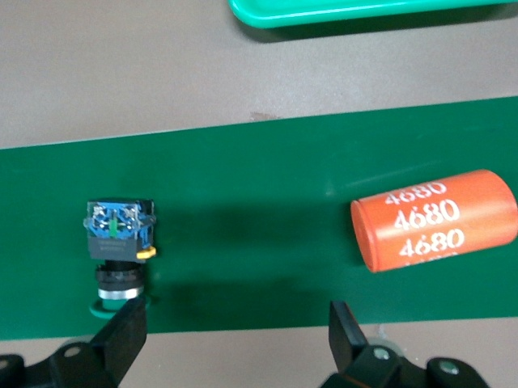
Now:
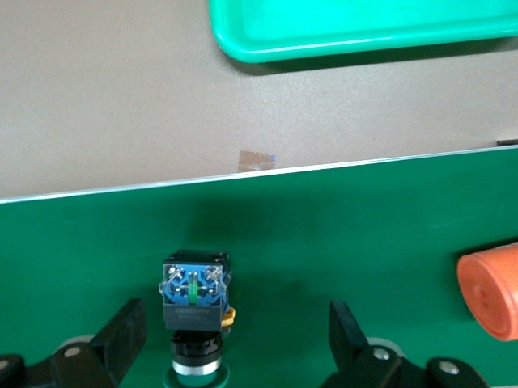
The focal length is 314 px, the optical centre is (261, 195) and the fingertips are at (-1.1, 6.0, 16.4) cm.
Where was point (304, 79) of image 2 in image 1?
[310, 46]
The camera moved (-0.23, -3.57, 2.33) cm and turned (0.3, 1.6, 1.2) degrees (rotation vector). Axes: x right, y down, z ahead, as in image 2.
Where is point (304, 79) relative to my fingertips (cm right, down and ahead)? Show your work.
In image 1: (310, 46)
Lens distortion: small
Without the rotation = (310, 46) rotated by (-0.3, -1.6, -1.2) degrees = (298, 48)
Parallax in y = 48 - 79 = -31 px
Pixels from centre = 48 - 195 = -147 px
Depth = (focal length * move down - pixels from centre * move ahead) / parallax = (314 * (-3.57) - (-147) * 2.33) / (-31) = (-1120.98 - (-342.51)) / (-31) = -778.47 / (-31) = 25.1 cm
Right of the camera = (x - centre x) * depth / focal length = (304 - 261) * 25.1 / 314 = 3.4 cm
Down from the camera = (y - centre y) * depth / focal length = (79 - 195) * 25.1 / 314 = -9.3 cm
Offset = (right, down, depth) - fingertips = (3.4, -9.3, 25.1) - (-1.1, 6.0, 16.4) = (4.5, -15.3, 8.7) cm
Between the fingers? no
